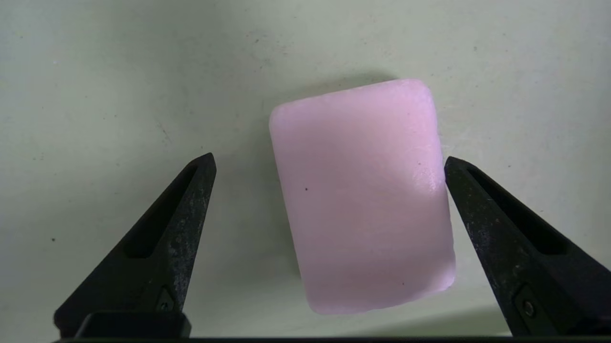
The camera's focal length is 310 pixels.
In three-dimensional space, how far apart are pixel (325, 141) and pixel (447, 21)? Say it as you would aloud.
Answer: Eight centimetres.
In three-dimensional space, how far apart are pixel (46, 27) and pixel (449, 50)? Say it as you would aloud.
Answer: Eighteen centimetres.
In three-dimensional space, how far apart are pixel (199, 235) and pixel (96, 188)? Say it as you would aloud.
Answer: Eight centimetres.
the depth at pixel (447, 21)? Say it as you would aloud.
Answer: Thirteen centimetres.
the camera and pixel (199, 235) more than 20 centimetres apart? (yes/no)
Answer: No.
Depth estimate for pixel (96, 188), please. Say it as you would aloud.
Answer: Fourteen centimetres.
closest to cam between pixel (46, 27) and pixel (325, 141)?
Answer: Pixel (325, 141).
